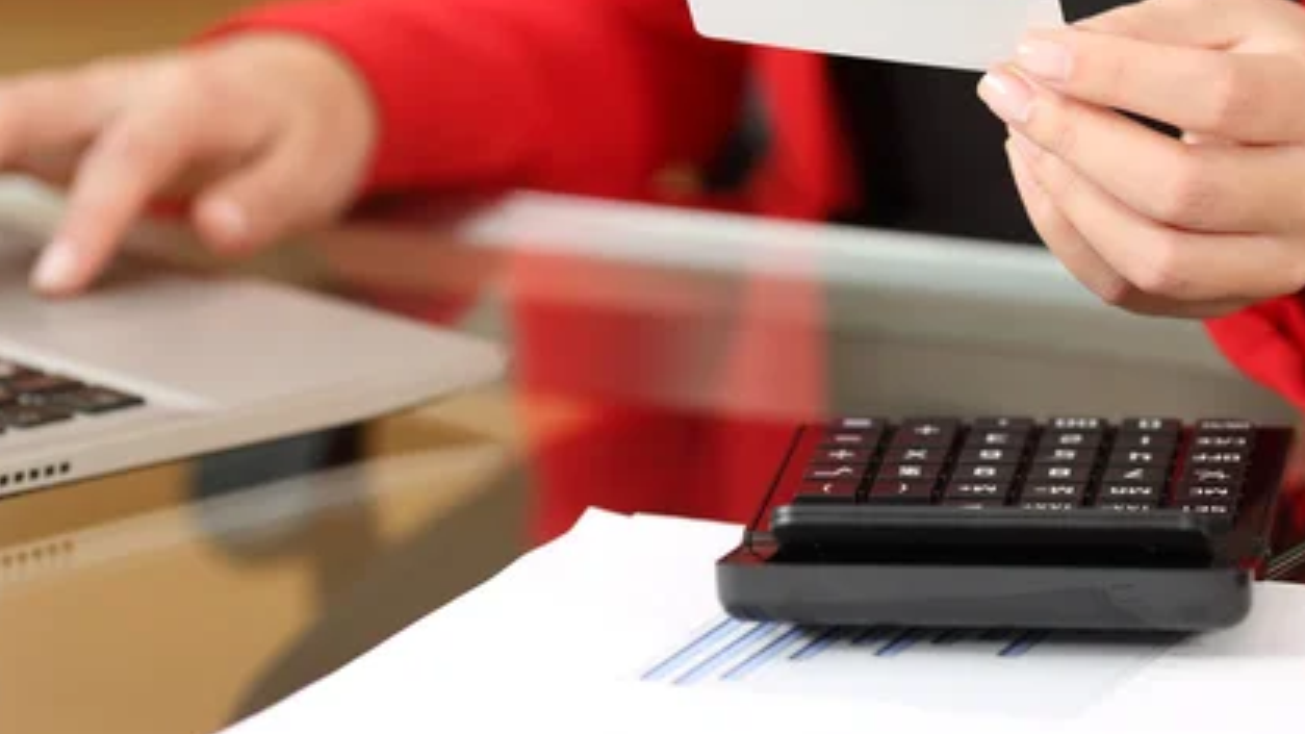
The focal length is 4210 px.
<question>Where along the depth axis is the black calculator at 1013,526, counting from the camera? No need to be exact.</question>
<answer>Close to 85 centimeters.</answer>
